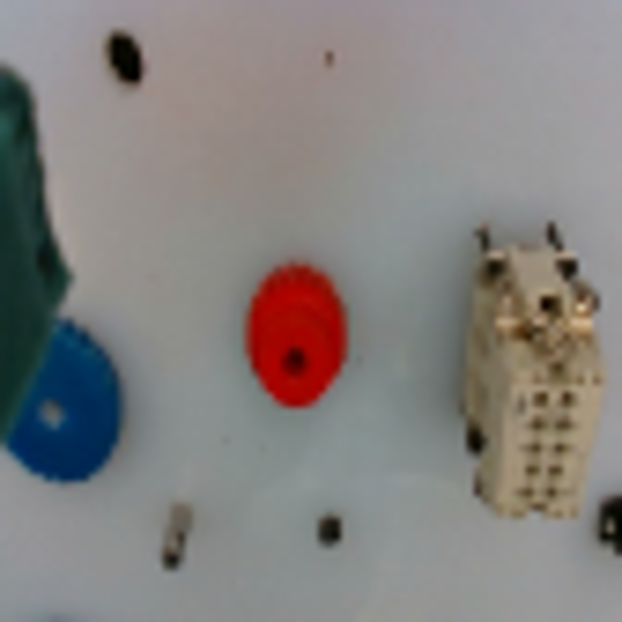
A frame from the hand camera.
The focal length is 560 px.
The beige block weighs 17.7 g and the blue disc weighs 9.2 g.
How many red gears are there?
There is one red gear.
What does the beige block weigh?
The beige block weighs 17.7 g.
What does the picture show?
A blurry view from above shows a red gear, a blue gear, a beige connector-like block and some small parts on a pale surface, with something dark green at the left edge.
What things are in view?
A red gear-like disc, a blue disc, a beige block with holes, several small dark parts and a dark green object at the edge.
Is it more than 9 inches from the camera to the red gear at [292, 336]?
yes
